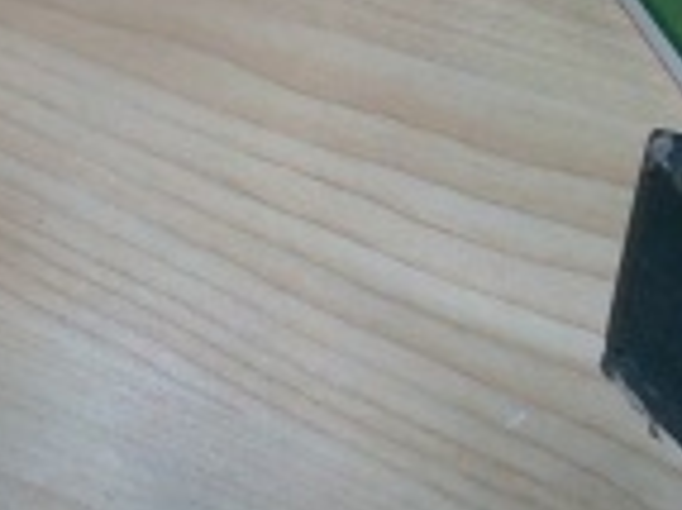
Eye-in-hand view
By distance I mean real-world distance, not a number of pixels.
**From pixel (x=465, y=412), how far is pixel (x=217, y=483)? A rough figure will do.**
approx 36 mm

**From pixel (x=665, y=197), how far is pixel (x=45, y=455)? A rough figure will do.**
approx 90 mm

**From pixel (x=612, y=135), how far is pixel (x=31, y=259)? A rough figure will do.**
approx 104 mm

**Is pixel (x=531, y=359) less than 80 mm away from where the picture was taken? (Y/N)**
N

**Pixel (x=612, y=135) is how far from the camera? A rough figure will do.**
Approximately 196 mm.

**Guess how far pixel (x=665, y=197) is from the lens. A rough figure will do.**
Around 93 mm.

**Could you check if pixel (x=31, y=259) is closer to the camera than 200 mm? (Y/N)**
Y

